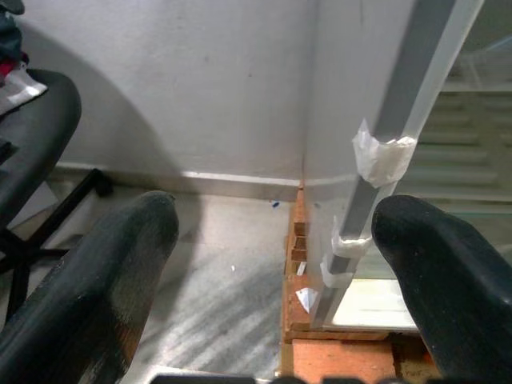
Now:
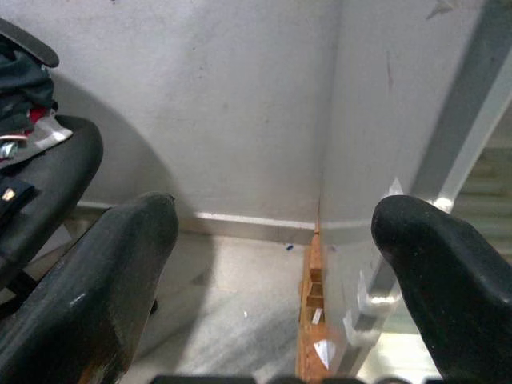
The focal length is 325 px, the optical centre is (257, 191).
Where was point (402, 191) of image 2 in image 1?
[368, 133]
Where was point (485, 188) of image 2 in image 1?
[461, 138]
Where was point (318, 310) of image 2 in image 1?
[303, 263]
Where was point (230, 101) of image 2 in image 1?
[211, 53]
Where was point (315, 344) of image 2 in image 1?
[297, 291]
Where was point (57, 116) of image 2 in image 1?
[28, 69]
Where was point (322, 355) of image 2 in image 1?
[304, 301]
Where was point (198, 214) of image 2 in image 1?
[184, 172]
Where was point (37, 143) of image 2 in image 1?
[9, 98]
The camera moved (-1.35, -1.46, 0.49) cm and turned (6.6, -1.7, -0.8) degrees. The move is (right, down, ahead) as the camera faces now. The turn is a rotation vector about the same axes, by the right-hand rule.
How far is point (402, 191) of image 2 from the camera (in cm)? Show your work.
Match in image 1: (368, 133)
Lens distortion: small
With the camera's turn undone = (368, 133) rotated by (-6.6, 1.7, 0.8) degrees = (378, 172)
Disparity in x = 378 - 402 = -24 px
Pixels from centre = 378 - 257 = 121 px
Depth = (focal length * move right - pixels from centre * move ahead) / disparity = (325 * (-1.35) - 121 * 0.49) / (-24) = (-438.75 - 59.29) / (-24) = -498.04 / (-24) = 20.8 cm
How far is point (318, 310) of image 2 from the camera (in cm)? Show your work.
Match in image 1: (303, 263)
Lens distortion: small
With the camera's turn undone = (303, 263) rotated by (-6.6, 1.7, 0.8) degrees = (313, 305)
Disparity in x = 313 - 318 = -5 px, too small to triangulate
Depth ≈ 71.1 cm
